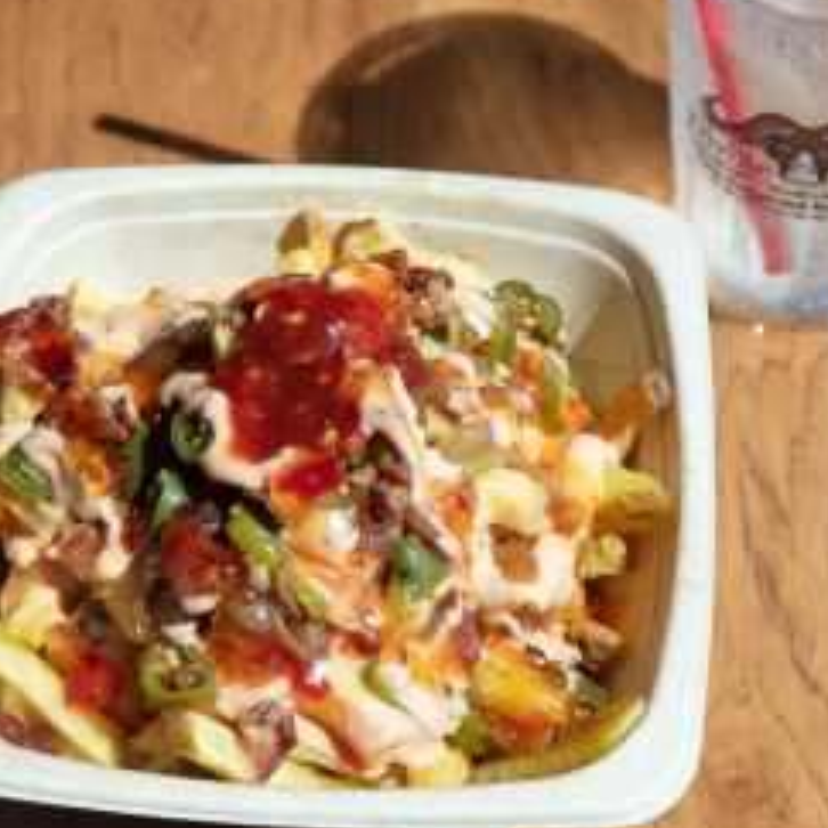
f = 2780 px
**Question:** If you measured straight from the white square bowl @ column 230, row 244 to the french fry @ column 569, row 747 with a ruler, what would you get? (in m)
**Answer:** Straight line: 0.17 m.

**Question:** Tell me how far into the scene the white square bowl @ column 230, row 244 sits, measured from the camera. (in m)
**Answer:** I'd say 0.73 m.

